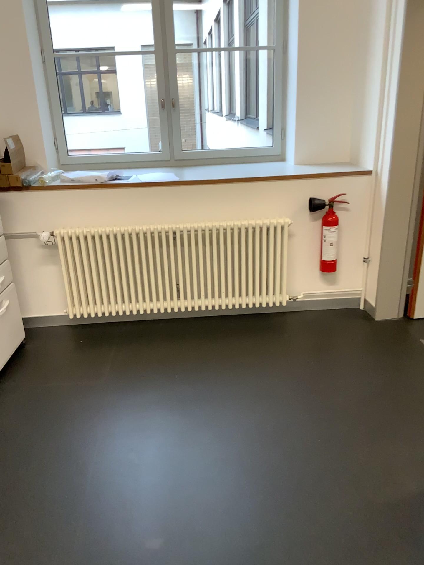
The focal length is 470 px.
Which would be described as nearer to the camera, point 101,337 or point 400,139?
point 400,139

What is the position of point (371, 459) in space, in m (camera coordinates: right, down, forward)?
(0.67, 0.77, 1.97)

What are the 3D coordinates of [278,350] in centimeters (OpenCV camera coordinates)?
(41, 45, 285)

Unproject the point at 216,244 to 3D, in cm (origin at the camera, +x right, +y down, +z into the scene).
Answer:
(3, -20, 303)

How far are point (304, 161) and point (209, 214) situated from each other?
2.93 ft

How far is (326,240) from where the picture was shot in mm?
3170

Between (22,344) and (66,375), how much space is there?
0.57 metres

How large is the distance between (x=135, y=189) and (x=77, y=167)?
0.86 metres

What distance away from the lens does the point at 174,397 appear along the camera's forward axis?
2.43 meters

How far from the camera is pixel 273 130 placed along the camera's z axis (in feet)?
11.4

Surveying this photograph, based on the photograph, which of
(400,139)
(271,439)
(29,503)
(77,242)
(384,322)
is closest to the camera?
(29,503)

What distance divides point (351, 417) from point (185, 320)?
1381mm

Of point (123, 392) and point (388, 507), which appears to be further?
point (123, 392)

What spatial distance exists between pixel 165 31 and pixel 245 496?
3086 mm

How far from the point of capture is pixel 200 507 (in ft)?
5.77

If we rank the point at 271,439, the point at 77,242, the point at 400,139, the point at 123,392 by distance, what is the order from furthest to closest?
the point at 77,242
the point at 400,139
the point at 123,392
the point at 271,439

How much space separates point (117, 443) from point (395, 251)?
2.03 m

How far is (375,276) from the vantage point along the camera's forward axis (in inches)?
121

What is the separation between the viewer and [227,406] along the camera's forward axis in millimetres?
2348

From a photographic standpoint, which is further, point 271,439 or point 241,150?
point 241,150

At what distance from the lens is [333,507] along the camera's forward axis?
5.73ft

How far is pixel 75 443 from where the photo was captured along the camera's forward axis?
6.94 feet

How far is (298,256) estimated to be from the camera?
3217 millimetres
